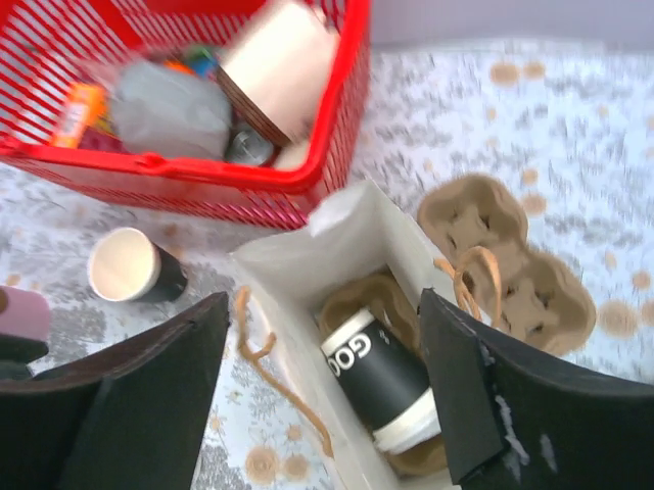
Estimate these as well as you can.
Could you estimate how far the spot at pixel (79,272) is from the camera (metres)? Depth: 0.605 metres.
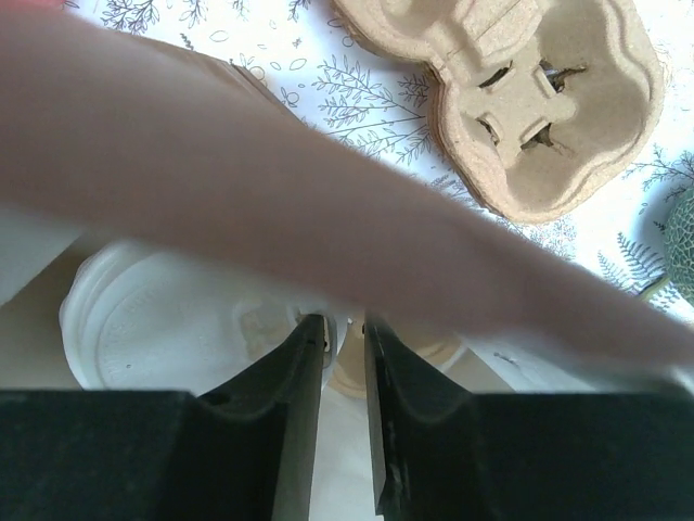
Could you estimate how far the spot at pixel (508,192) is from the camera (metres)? Depth: 0.226 metres.
